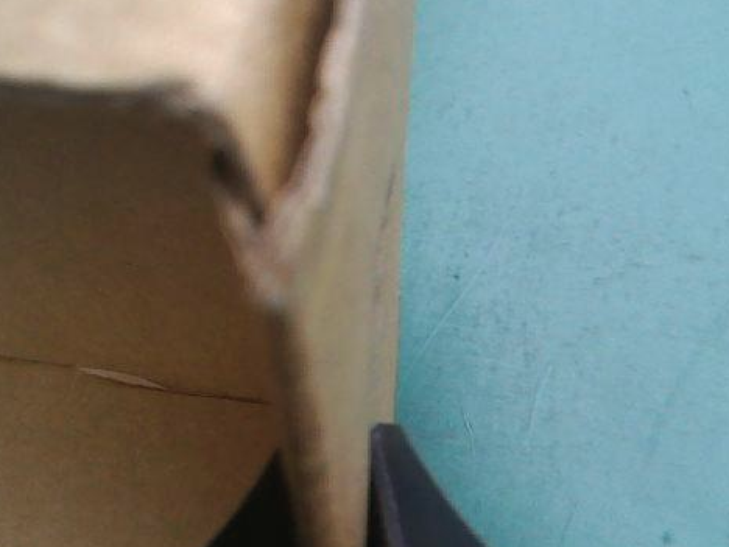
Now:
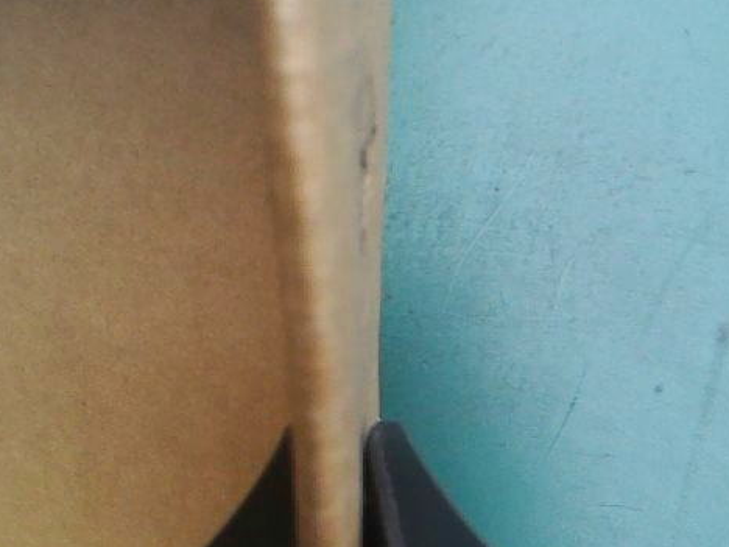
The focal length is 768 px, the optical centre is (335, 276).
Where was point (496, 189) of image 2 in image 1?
[457, 275]
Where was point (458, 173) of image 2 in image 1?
[412, 255]
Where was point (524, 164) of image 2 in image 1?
[491, 245]
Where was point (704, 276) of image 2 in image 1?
[721, 390]
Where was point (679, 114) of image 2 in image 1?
[680, 188]
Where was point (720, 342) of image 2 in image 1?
out of view
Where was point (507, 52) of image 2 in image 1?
[470, 113]
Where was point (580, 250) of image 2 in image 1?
[562, 353]
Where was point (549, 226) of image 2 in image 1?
[522, 322]
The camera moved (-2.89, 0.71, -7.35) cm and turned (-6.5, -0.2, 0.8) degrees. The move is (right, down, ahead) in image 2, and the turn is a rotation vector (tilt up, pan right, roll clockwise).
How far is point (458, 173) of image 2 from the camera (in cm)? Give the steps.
Same point in image 1: (412, 255)
Lens distortion: small
With the camera's turn undone = (412, 255) rotated by (6.5, 0.2, -0.8) degrees = (415, 166)
Parallax in x = 415 - 458 = -43 px
Pixels from centre = 415 - 335 = 80 px
Depth = (focal length * move right - pixels from centre * move ahead) / parallax = (768 * (-2.89) - 80 * (-7.35)) / (-43) = (-2219.52 - (-588)) / (-43) = -1631.52 / (-43) = 37.9 cm
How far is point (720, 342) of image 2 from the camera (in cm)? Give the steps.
Same point in image 1: out of view, so can't triangulate
Depth by eye ~ 34.3 cm
